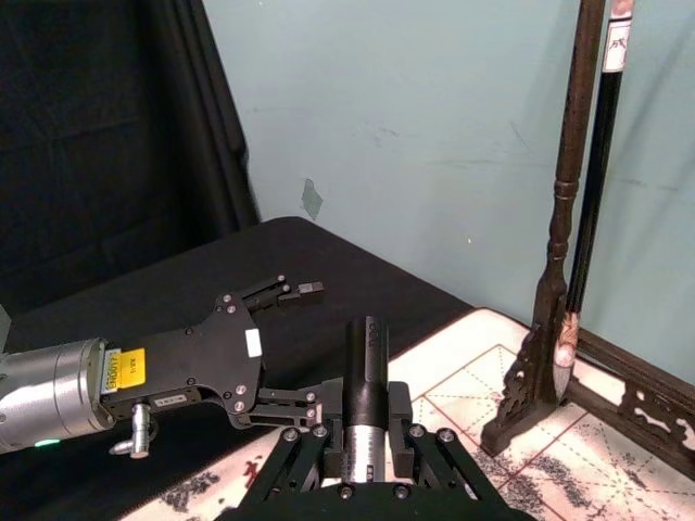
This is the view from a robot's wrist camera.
Along the camera's viewing axis, pixel column 199, row 280 is 64 cm out.
From where the picture was taken, pixel column 569, row 144 is about 24 cm away.
From the look of it, pixel column 30, row 238 is 85 cm from the camera.
As for pixel column 535, row 480 and pixel column 71, row 43, the farther away is pixel column 71, row 43.
For pixel column 83, row 137 versus pixel column 580, row 386, closer to the camera is pixel column 580, row 386.
Pixel column 580, row 386 lies at a distance from pixel column 199, row 280 of about 52 cm.
Going straight from pixel column 83, row 137 to pixel column 71, row 43 covers 17 cm.
